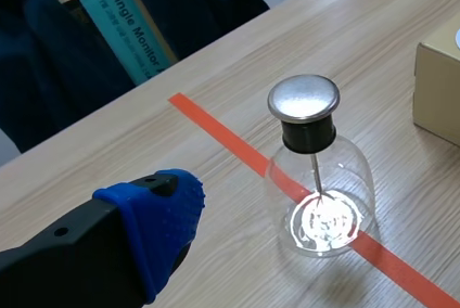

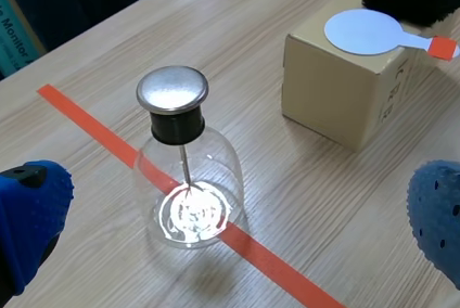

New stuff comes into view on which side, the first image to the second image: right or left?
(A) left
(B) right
(B)
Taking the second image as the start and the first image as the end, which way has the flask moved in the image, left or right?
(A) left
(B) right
(B)
